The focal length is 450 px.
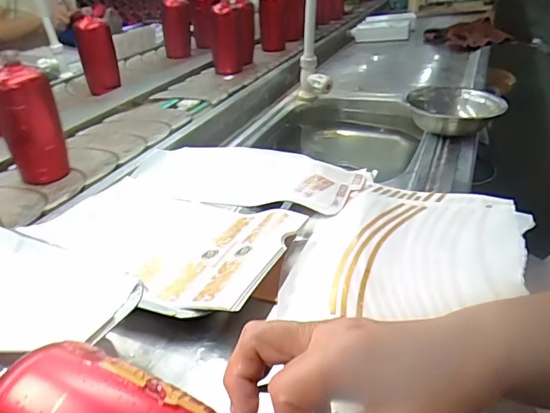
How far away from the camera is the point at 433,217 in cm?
55.8

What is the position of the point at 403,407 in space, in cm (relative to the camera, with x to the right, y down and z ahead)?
(5.6, 8.8, 20.1)

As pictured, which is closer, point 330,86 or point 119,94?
point 330,86

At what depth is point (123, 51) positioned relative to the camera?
5.190 ft

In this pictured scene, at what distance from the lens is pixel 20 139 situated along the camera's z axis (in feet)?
2.120

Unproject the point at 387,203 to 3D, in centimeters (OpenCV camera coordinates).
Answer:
(14.7, -0.4, 59.5)

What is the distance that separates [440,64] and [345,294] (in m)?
1.091

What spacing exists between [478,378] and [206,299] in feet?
0.875

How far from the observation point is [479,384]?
211 millimetres

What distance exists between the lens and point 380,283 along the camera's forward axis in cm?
45.8

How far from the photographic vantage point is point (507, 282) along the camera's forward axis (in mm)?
452

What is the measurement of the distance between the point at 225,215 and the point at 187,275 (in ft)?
0.510

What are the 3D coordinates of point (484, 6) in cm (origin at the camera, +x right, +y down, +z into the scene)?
(87.5, -83.8, 193.6)

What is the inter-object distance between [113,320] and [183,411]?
167mm

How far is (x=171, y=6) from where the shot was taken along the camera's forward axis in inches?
55.30

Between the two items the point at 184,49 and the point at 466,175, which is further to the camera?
the point at 184,49

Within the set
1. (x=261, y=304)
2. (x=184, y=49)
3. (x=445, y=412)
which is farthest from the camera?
(x=184, y=49)

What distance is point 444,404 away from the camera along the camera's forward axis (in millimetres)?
201

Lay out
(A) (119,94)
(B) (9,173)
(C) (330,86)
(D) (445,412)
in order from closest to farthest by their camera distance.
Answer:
(D) (445,412)
(B) (9,173)
(C) (330,86)
(A) (119,94)

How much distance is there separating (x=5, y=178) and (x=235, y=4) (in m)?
0.856

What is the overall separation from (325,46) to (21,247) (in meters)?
1.166

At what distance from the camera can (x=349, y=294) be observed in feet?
1.441
